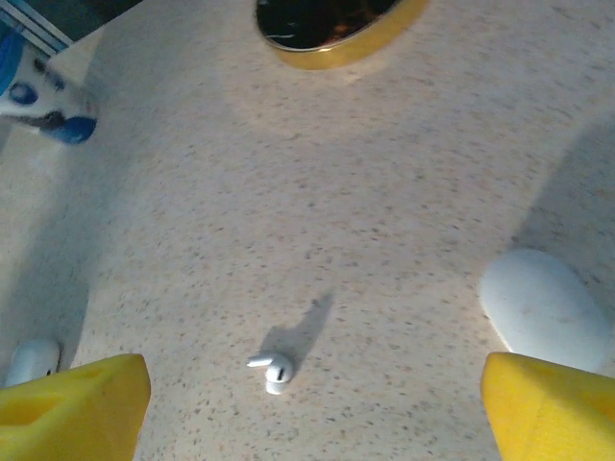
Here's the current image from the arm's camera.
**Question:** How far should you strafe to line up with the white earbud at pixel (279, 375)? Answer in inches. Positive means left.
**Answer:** +0.8

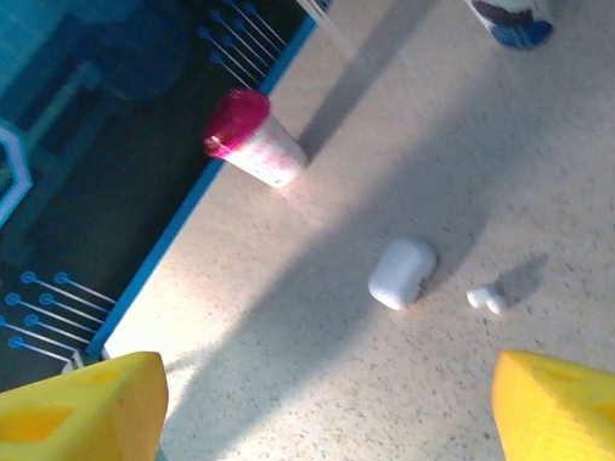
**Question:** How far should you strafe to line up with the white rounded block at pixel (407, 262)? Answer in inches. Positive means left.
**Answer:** -2.6

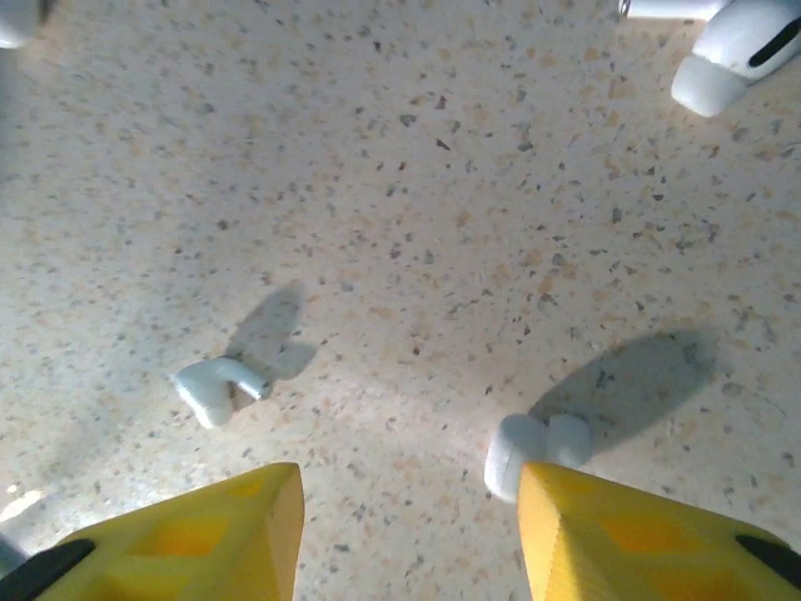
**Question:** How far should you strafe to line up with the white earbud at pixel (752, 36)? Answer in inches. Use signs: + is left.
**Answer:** -2.3

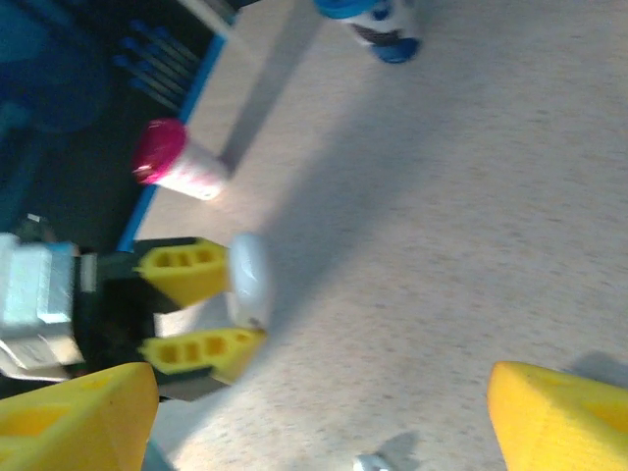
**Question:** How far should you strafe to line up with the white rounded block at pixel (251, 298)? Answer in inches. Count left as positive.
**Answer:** +1.3

